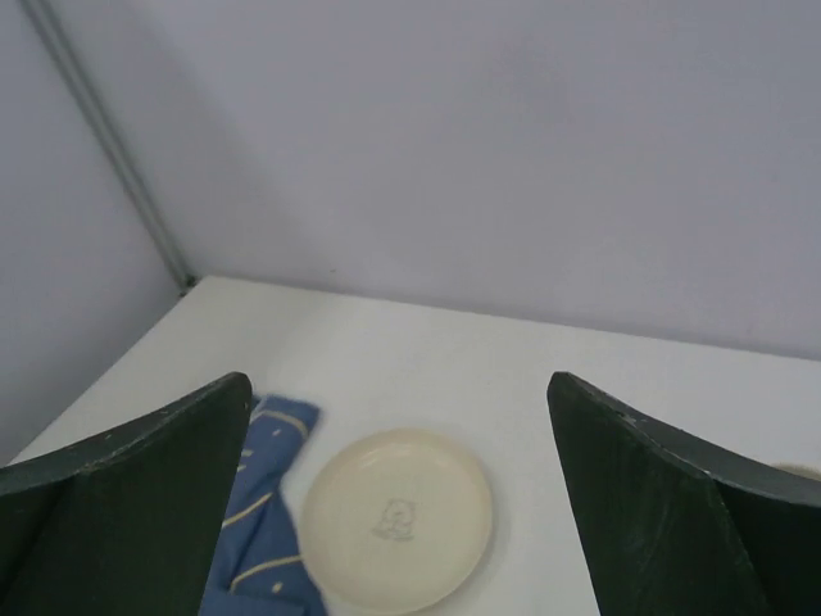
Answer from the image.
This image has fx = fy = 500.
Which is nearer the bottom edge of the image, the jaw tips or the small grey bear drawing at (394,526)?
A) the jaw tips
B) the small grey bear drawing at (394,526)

B) the small grey bear drawing at (394,526)

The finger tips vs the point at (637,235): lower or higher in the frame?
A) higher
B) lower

B) lower

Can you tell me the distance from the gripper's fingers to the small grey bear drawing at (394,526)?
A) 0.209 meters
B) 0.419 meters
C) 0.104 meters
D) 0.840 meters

B) 0.419 meters

